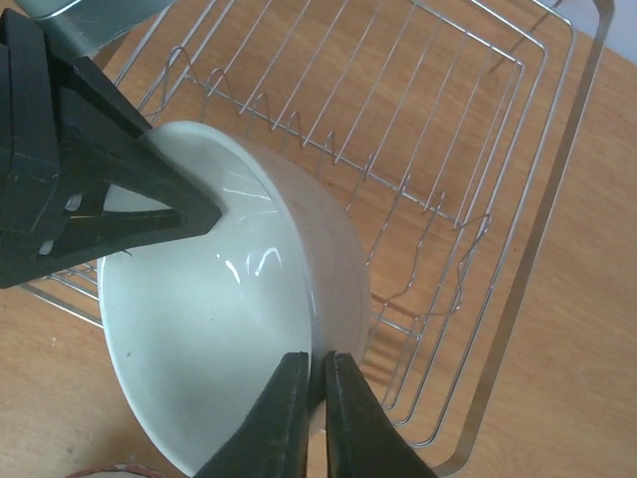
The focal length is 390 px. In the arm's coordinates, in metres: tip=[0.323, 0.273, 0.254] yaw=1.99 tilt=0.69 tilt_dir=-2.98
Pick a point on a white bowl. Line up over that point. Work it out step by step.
White bowl: at (204, 313)
Where the gripper would land: (318, 374)
Offset right in the image ≈ -0.033 m
Offset up in the image ≈ 0.016 m
Image right, in the arm's axes = (cos(yaw), sin(yaw)) = (cos(1.99), sin(1.99)) = (-0.407, 0.913)
Image up, in the arm's axes = (-sin(yaw), cos(yaw)) = (-0.913, -0.407)
Move = offset right × image right + offset up × image up = -0.033 × (-0.407, 0.913) + 0.016 × (-0.913, -0.407) = (-0.001, -0.037) m
Target = tip + move = (0.323, 0.273) + (-0.001, -0.037) = (0.322, 0.236) m
Length of the move = √((-0.001)² + (-0.037)²) = 0.037 m
Already lined up (within 0.02 m)? 0.037 ≥ 0.02, so no
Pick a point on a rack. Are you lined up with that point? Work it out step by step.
Rack: at (436, 123)
Where the gripper would land: (318, 374)
Offset right in the image ≈ 0.169 m
Offset up in the image ≈ 0.207 m
Image right, in the arm's axes = (cos(yaw), sin(yaw)) = (cos(1.99), sin(1.99)) = (-0.407, 0.913)
Image up, in the arm's axes = (-sin(yaw), cos(yaw)) = (-0.913, -0.407)
Move = offset right × image right + offset up × image up = 0.169 × (-0.407, 0.913) + 0.207 × (-0.913, -0.407) = (-0.258, 0.070) m
Target = tip + move = (0.323, 0.273) + (-0.258, 0.070) = (0.065, 0.343) m
Length of the move = √((-0.258)² + 0.070²) = 0.267 m
Lined up (within 0.02 m)? 0.267 ≥ 0.02, so no
